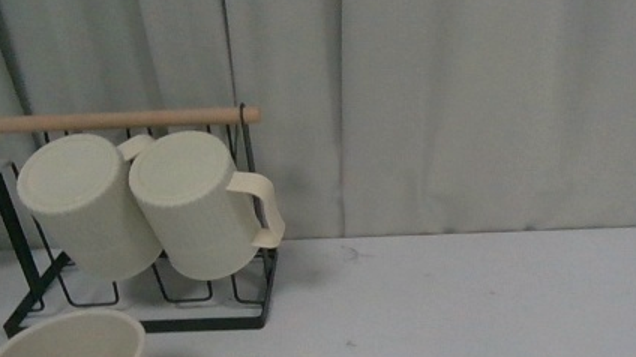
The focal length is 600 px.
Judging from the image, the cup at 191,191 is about 0.117 metres long.
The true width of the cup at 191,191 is 0.084 metres.
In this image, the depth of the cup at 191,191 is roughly 0.423 metres.
